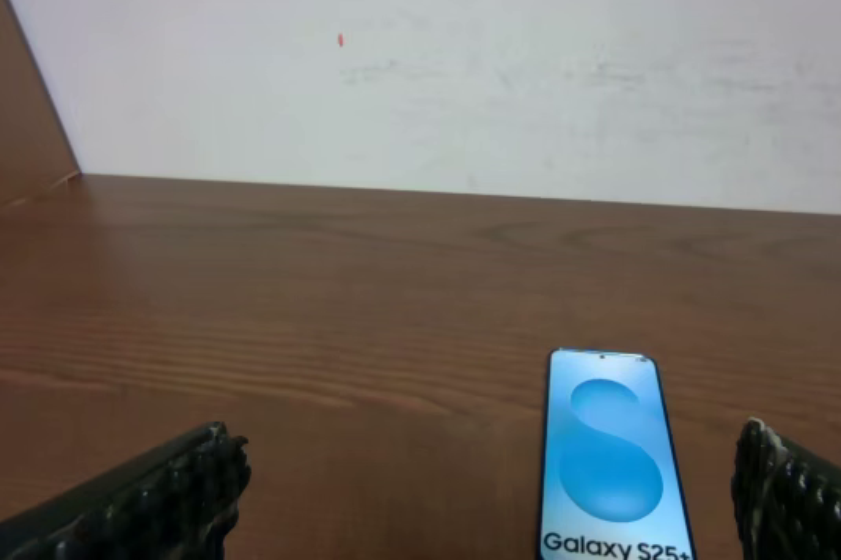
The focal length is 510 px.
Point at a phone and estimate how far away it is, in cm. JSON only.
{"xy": [613, 515], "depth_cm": 25.6}
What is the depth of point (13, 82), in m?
0.548
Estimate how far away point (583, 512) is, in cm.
25.7
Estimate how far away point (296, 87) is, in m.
0.563
